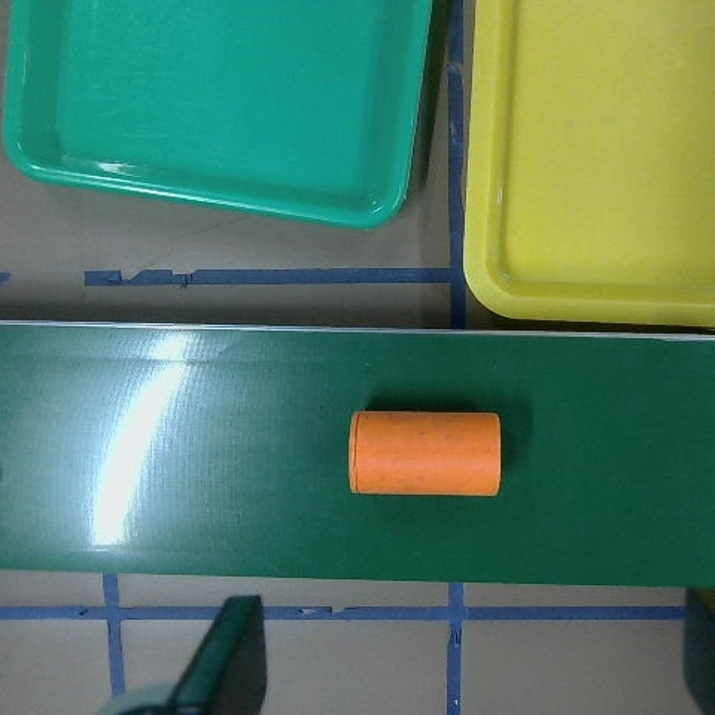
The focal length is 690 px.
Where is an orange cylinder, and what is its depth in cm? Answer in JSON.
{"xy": [404, 453], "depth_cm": 36.8}
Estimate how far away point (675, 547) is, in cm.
40.5
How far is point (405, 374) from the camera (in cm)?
39.8
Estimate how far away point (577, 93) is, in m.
0.440
